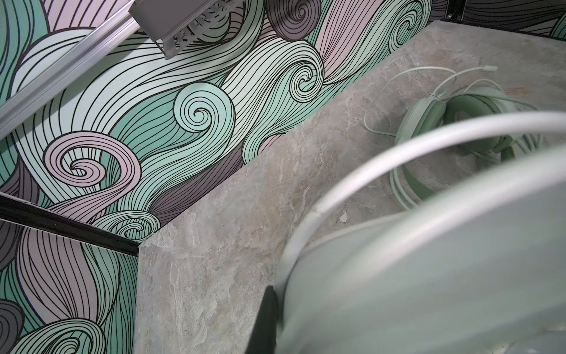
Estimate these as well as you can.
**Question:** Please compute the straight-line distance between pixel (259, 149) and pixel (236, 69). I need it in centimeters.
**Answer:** About 22.8 centimeters.

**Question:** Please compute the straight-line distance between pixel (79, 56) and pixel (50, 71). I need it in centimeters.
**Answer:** About 5.1 centimeters.

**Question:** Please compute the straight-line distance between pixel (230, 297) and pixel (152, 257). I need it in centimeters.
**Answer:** About 31.5 centimeters.

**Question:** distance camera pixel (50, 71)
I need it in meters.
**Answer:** It's 0.331 meters away.

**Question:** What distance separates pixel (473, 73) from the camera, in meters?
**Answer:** 0.452 meters.

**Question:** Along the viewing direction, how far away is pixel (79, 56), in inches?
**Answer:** It's roughly 13.2 inches from the lens.

